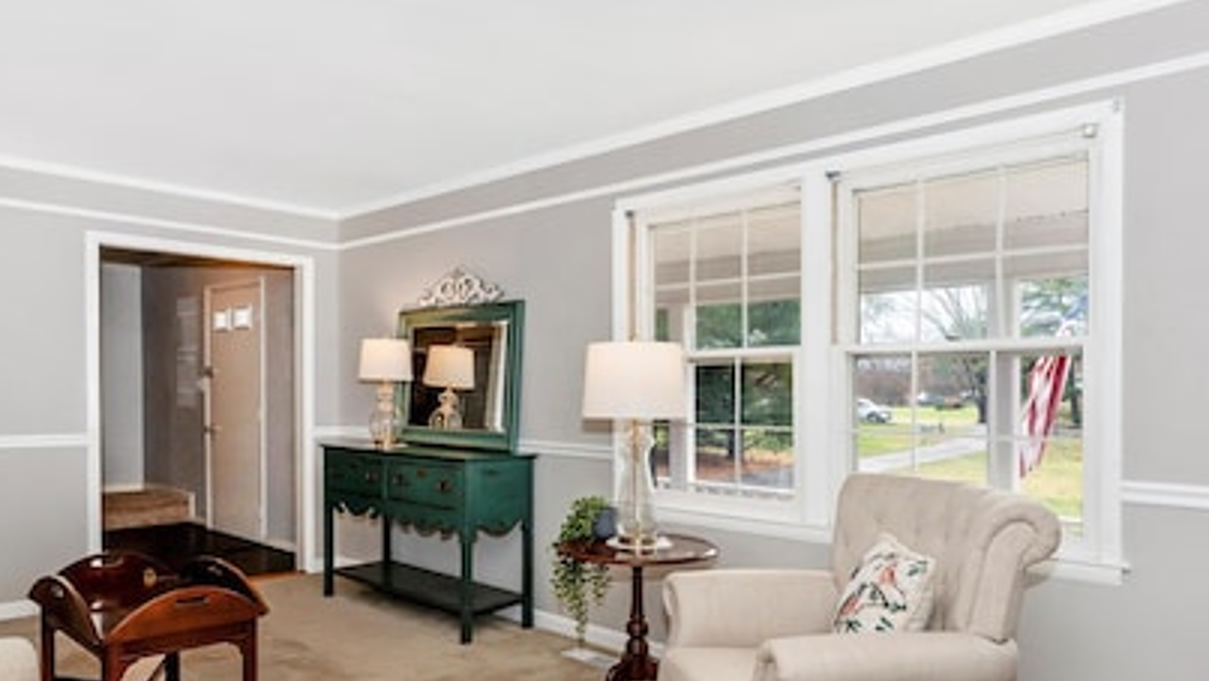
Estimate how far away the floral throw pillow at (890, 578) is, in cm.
240.8
